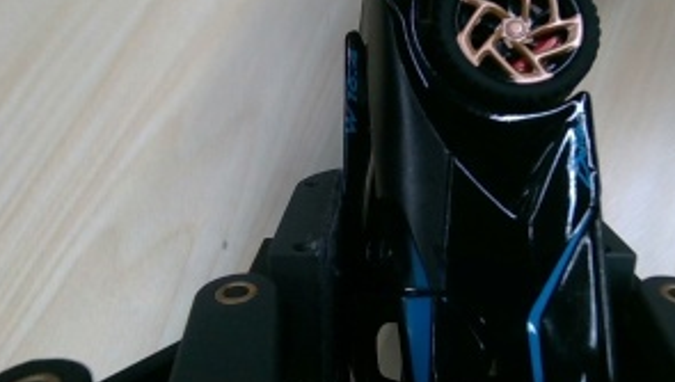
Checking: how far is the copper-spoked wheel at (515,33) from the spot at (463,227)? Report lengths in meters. 0.028 meters
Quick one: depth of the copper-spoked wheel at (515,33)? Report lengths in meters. 0.065 meters
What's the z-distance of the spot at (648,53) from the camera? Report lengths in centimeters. 14.1 centimeters
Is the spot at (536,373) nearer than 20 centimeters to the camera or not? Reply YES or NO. YES
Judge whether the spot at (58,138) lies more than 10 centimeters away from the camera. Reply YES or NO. YES
